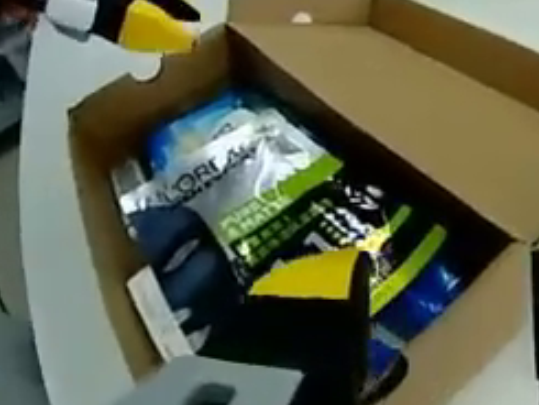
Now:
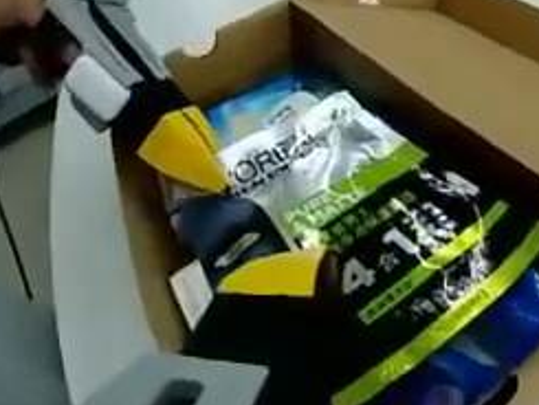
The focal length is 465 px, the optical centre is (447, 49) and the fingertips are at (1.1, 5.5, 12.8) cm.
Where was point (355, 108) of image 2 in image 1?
[282, 124]
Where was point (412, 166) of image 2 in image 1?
[328, 176]
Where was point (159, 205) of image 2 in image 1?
[117, 216]
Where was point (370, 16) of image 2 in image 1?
[302, 35]
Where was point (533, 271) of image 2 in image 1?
[435, 267]
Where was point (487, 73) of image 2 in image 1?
[404, 86]
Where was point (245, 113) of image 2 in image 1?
[192, 130]
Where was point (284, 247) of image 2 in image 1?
[222, 251]
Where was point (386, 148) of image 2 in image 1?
[308, 159]
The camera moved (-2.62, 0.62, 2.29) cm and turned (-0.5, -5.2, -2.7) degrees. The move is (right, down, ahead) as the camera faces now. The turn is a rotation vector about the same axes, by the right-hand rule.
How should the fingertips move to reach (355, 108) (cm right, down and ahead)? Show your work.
Same point in image 1: (282, 124)
Lens distortion: too large to triangulate
Estimated depth: about 25.6 cm
Right of the camera = (x - centre x) * depth / focal length = (355 - 447) * 25.6 / 465 = -5.1 cm
Down from the camera = (y - centre y) * depth / focal length = (108 - 49) * 25.6 / 465 = 3.2 cm
Offset = (right, down, depth) - fingertips = (-5.1, 3.2, 25.6) - (1.1, 5.5, 12.8) = (-6.2, -2.3, 12.8) cm
Would the fingertips close on that exact spot? no
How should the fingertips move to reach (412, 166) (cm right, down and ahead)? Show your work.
Same point in image 1: (328, 176)
Lens distortion: too large to triangulate
Estimated depth: about 20.9 cm
Right of the camera = (x - centre x) * depth / focal length = (412 - 447) * 20.9 / 465 = -1.6 cm
Down from the camera = (y - centre y) * depth / focal length = (166 - 49) * 20.9 / 465 = 5.3 cm
Offset = (right, down, depth) - fingertips = (-1.6, 5.3, 20.9) - (1.1, 5.5, 12.8) = (-2.7, -0.2, 8.1) cm
Would the fingertips close on that exact spot? no
